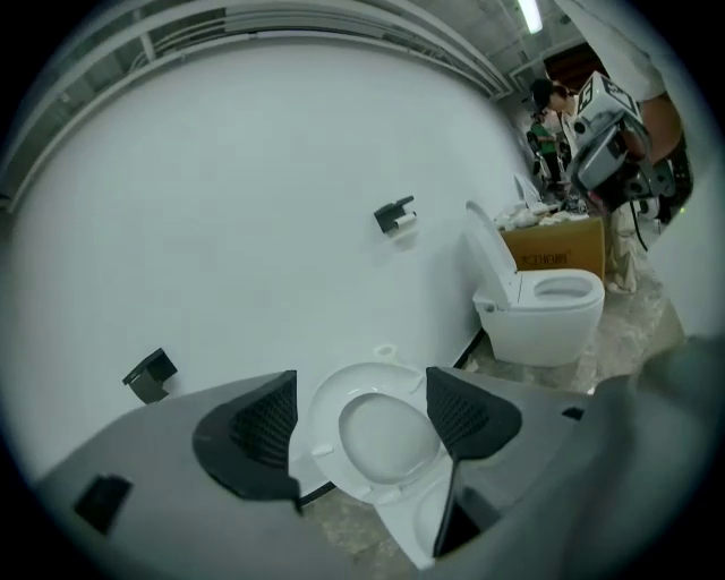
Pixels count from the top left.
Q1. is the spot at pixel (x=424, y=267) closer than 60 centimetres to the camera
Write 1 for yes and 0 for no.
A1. 0

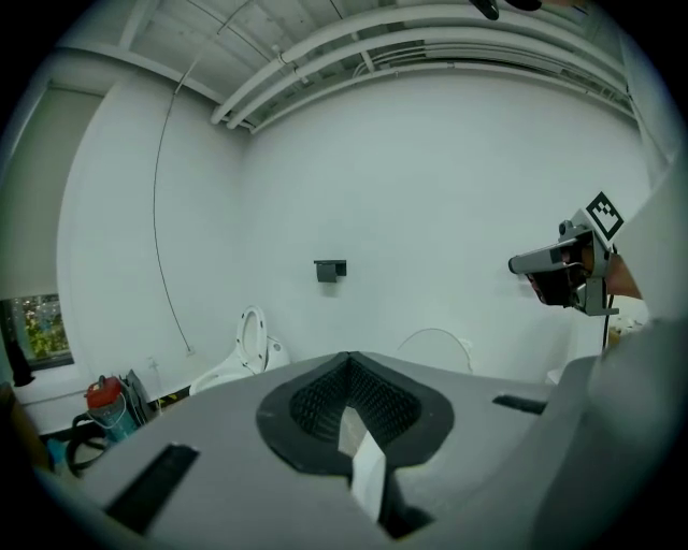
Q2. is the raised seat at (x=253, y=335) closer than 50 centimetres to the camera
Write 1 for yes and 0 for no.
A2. 0

